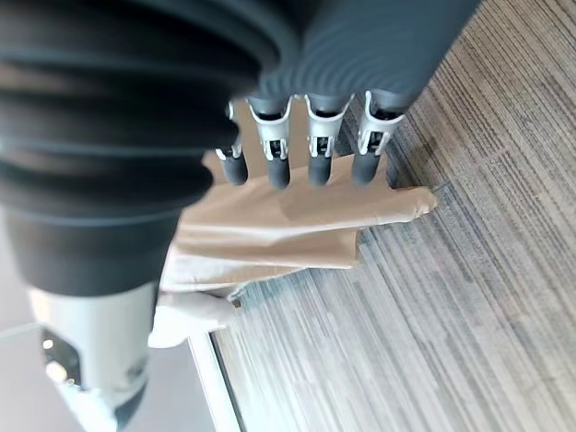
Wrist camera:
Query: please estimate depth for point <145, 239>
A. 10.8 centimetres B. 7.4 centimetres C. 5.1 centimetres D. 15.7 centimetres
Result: B. 7.4 centimetres
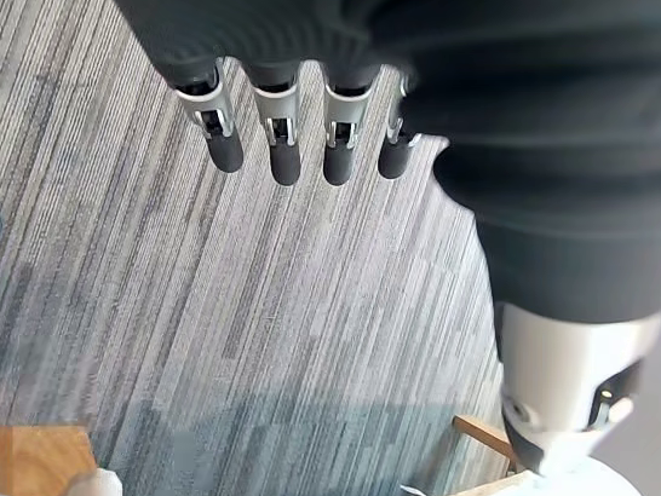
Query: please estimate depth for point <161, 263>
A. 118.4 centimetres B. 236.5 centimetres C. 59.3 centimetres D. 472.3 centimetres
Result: C. 59.3 centimetres
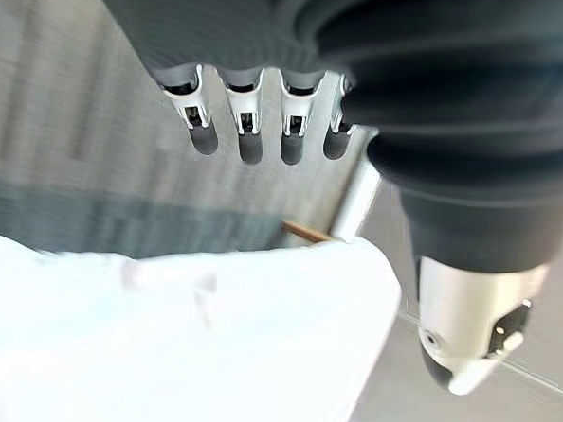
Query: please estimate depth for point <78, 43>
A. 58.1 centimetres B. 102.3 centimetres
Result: A. 58.1 centimetres
